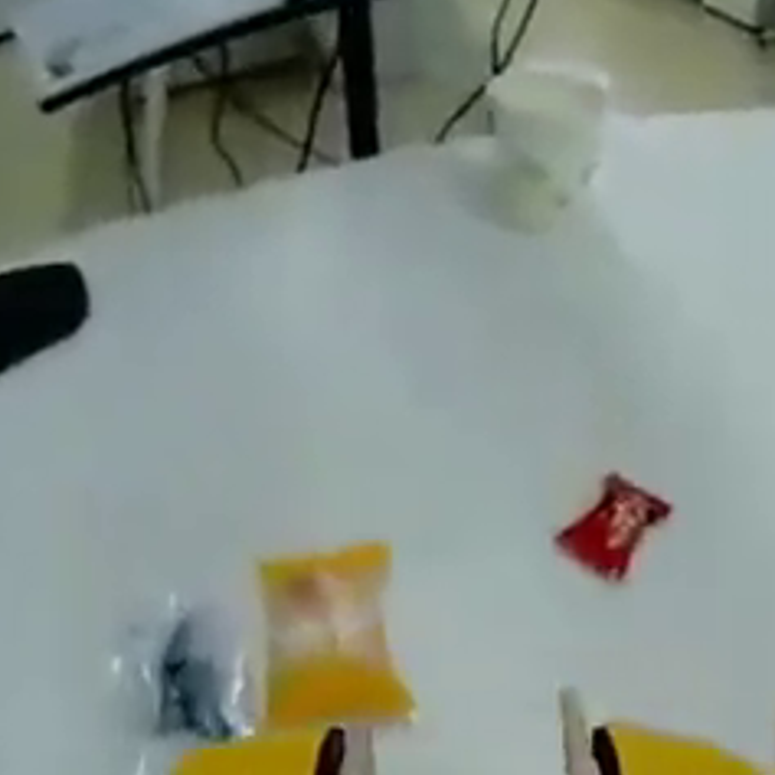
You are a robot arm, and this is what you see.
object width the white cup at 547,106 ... 6 cm.
